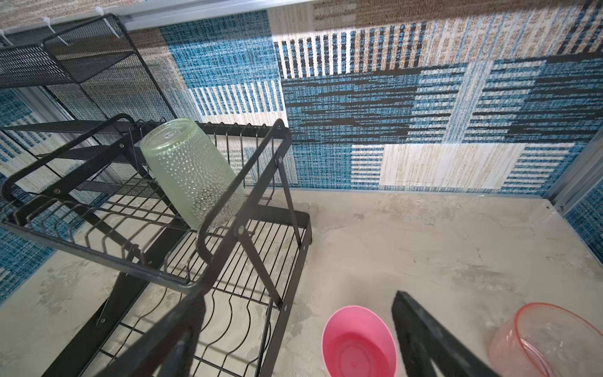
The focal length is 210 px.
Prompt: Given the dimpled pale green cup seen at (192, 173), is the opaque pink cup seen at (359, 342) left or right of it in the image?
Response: right

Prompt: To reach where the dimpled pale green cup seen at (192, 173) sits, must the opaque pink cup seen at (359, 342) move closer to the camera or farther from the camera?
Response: closer

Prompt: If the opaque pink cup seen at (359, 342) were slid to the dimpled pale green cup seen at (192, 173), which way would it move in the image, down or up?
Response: up

